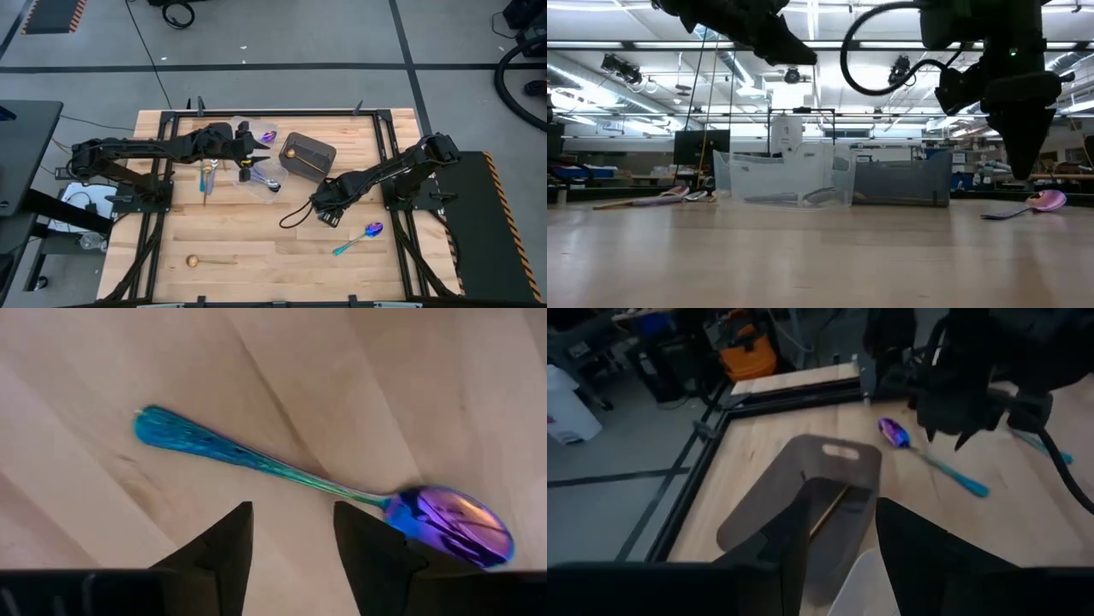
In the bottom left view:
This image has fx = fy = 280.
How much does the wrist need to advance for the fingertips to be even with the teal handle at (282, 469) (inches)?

1.5 in.

